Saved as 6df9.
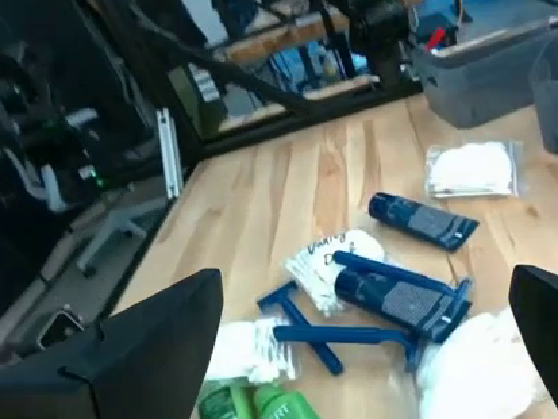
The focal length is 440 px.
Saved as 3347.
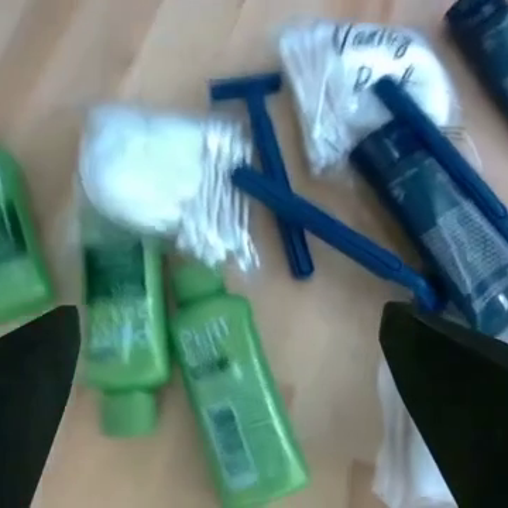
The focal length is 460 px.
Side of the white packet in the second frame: left.
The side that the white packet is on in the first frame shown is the right.
